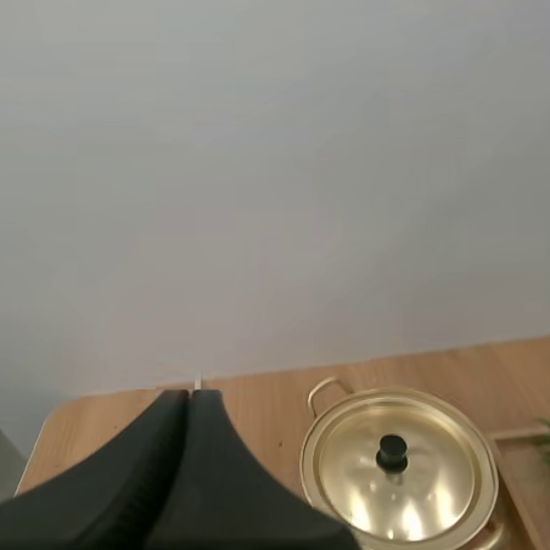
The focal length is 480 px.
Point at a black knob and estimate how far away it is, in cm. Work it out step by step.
Pixel: (392, 456)
Opposite edges: (391, 435), (391, 472)
Size in pixels = 472 - 435 = 37 px
Actual size ≈ 3.3 cm
Depth = focal length · actual size / size in pixels = 480 · 3.3 / 37 = 42.8 cm
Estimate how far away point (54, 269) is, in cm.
53.7
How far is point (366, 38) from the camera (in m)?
0.39
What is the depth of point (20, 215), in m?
0.49
